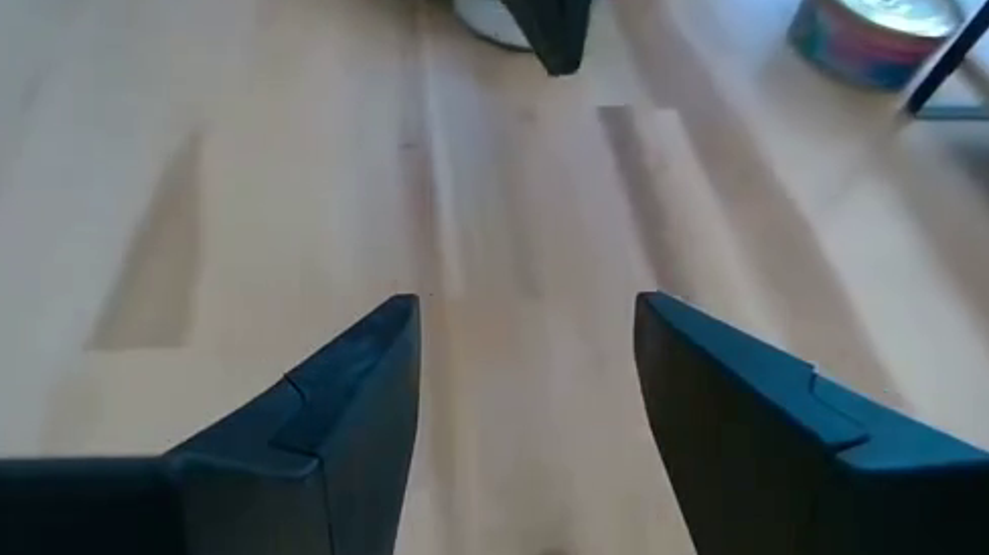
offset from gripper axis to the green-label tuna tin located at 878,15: Right: 21.7 centimeters, up: 2.8 centimeters.
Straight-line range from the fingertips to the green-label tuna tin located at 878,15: 35.8 centimeters.
